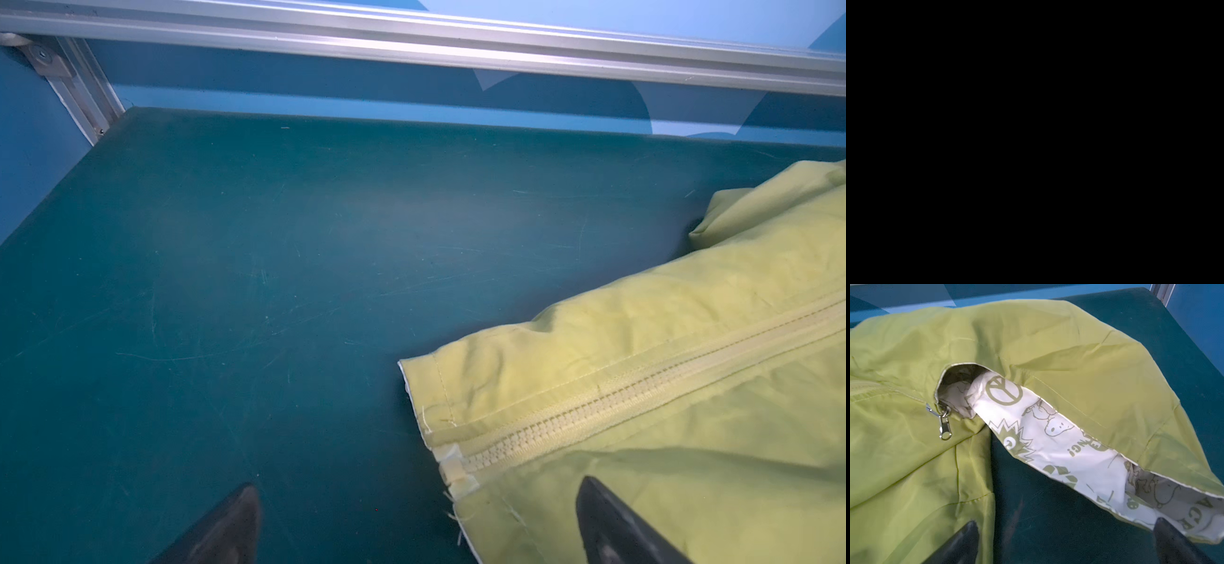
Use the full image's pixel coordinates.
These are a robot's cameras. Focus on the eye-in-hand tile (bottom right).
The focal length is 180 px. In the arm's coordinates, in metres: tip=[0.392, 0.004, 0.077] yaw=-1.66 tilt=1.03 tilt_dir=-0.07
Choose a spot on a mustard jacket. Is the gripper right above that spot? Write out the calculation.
Mustard jacket: pixel (1054, 338)
Spot straight below the gripper: (1062, 536)
Offset right in the image ≈ -0.005 m
Offset up in the image ≈ 0.143 m
Image right, in the arm's axes = (cos(yaw), sin(yaw)) = (cos(-1.66), sin(-1.66)) = (-0.089, -0.996)
Image up, in the arm's axes = (-sin(yaw), cos(yaw)) = (0.996, -0.089)
Move = offset right × image right + offset up × image up = -0.005 × (-0.089, -0.996) + 0.143 × (0.996, -0.089) = (0.143, -0.008) m
Goal = tip + move = (0.392, 0.004) + (0.143, -0.008) = (0.535, -0.004) m
Length of the move = √(0.143² + (-0.008)²) = 0.143 m
Lined up (within 0.02 m)? 0.143 ≥ 0.02, so no
